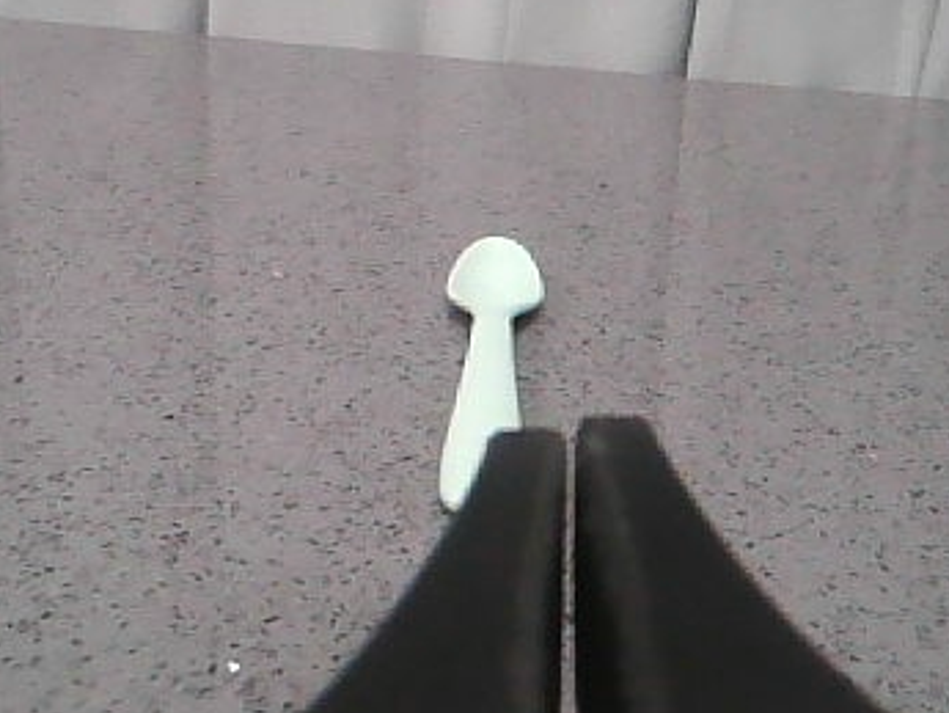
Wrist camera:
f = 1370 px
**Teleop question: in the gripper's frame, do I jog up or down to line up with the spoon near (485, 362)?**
down

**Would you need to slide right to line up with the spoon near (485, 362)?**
no

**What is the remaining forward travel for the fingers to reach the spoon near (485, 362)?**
256 mm

